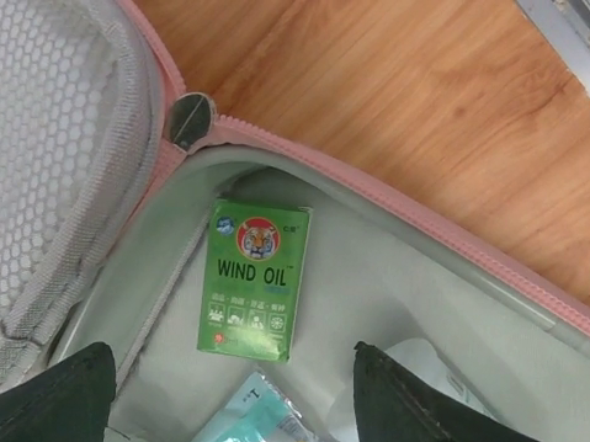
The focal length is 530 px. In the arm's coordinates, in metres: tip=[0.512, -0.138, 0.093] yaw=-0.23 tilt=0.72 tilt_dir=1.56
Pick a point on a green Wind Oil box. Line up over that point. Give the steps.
Green Wind Oil box: at (255, 280)
Going straight down, the gripper lands at: (258, 319)
Error right in the image ≈ -0.001 m
Error up in the image ≈ 0.015 m
Image right, in the arm's axes = (cos(yaw), sin(yaw)) = (cos(-0.23), sin(-0.23)) = (0.974, -0.228)
Image up, in the arm's axes = (-sin(yaw), cos(yaw)) = (0.228, 0.974)
Move = error right × image right + error up × image up = -0.001 × (0.974, -0.228) + 0.015 × (0.228, 0.974) = (0.002, 0.015) m
New position = tip + move = (0.512, -0.138) + (0.002, 0.015) = (0.514, -0.123) m
Distance to move = √(0.002² + 0.015²) = 0.015 m
Lined up to begin with (within 0.02 m)? 0.015 < 0.02, so yes
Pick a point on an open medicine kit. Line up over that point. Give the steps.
Open medicine kit: at (384, 289)
Going straight down, the gripper lands at: (258, 319)
Error right in the image ≈ 0.045 m
Error up in the image ≈ 0.010 m
Image right, in the arm's axes = (cos(yaw), sin(yaw)) = (cos(-0.23), sin(-0.23)) = (0.974, -0.228)
Image up, in the arm's axes = (-sin(yaw), cos(yaw)) = (0.228, 0.974)
Move = error right × image right + error up × image up = 0.045 × (0.974, -0.228) + 0.010 × (0.228, 0.974) = (0.046, -0.001) m
New position = tip + move = (0.512, -0.138) + (0.046, -0.001) = (0.558, -0.139) m
Distance to move = √(0.046² + (-0.001)²) = 0.046 m
Lined up to begin with (within 0.02 m)? 0.046 ≥ 0.02, so no
